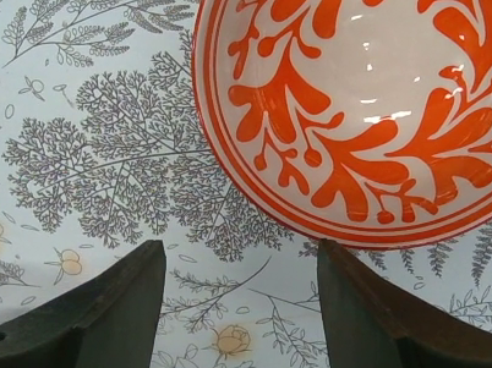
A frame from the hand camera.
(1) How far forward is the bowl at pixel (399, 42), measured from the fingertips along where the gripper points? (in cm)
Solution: That'd be 7.1cm.
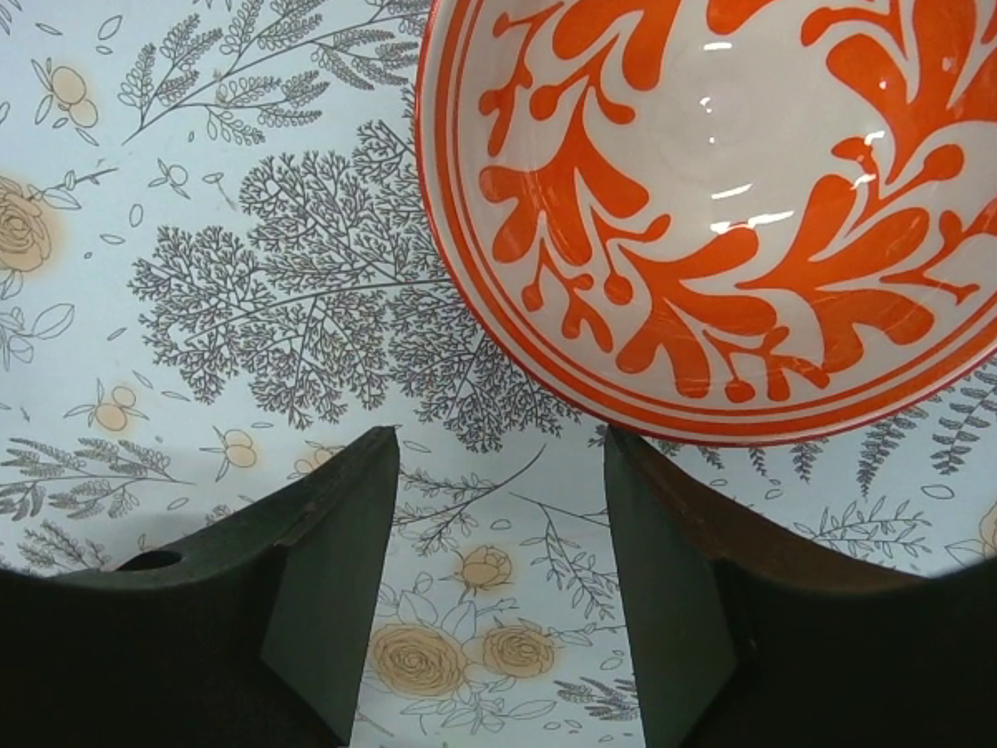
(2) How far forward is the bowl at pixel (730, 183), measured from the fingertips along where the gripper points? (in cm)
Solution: That'd be 4.5cm.
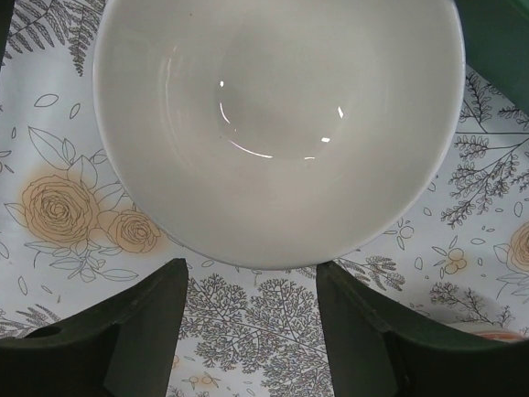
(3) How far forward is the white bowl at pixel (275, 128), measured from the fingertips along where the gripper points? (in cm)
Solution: That'd be 5.2cm.
